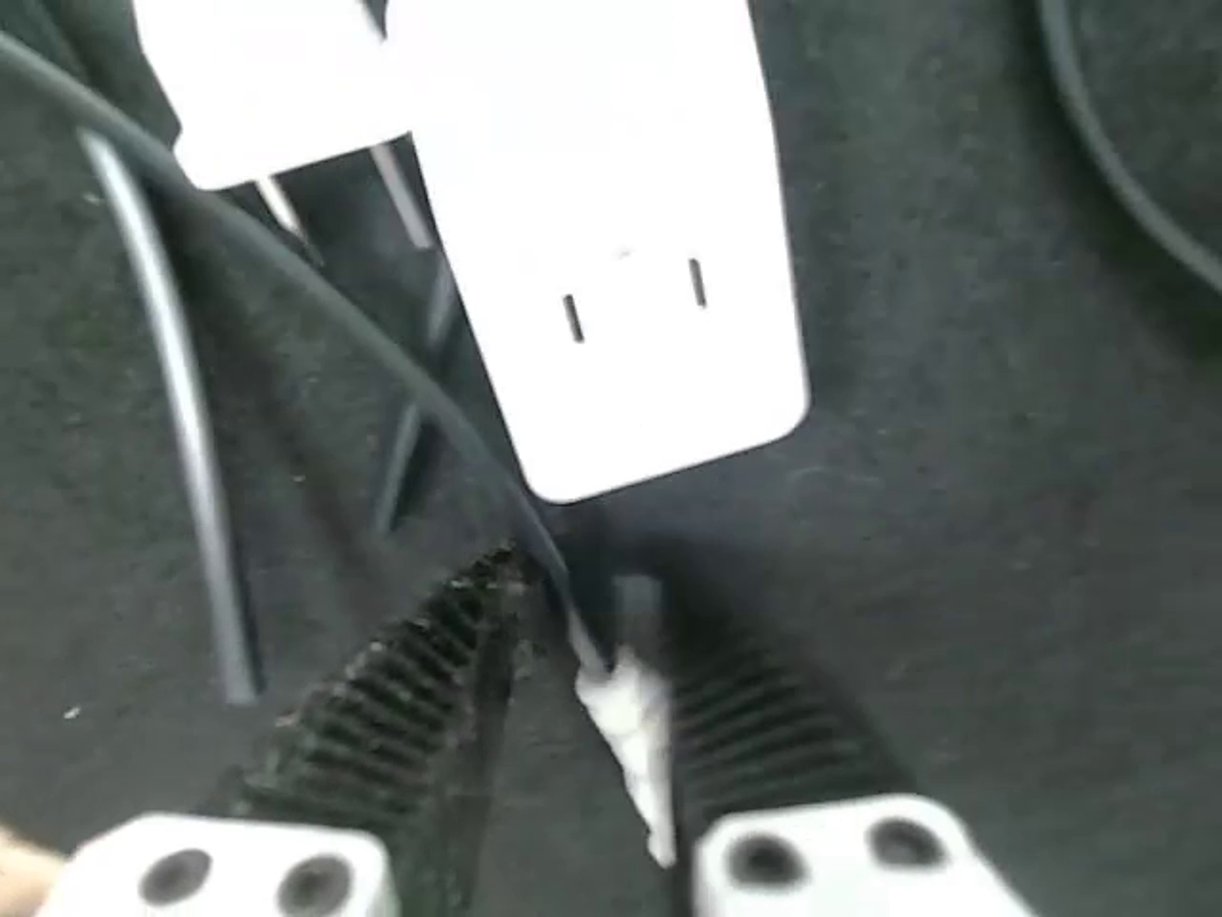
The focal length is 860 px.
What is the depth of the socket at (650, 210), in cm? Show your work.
Actual size ≈ 3.2 cm
Endpoints: (450, 260), (780, 179)
Size in the image = √((780 - 450)² + (260 - 179)²) = 340 px
Depth = focal length × actual size / size in the image = 860 × 3.2 / 340 = 8.1 cm
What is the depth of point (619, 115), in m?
0.076
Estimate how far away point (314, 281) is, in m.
0.101
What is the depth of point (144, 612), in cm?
12.5
